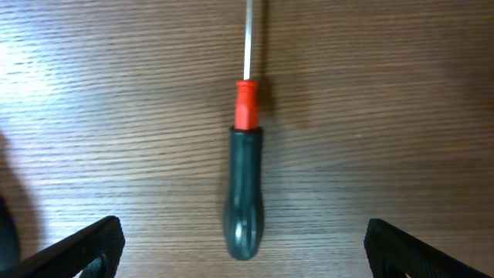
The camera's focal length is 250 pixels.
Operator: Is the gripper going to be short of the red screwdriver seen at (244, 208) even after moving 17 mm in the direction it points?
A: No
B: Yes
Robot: B: Yes
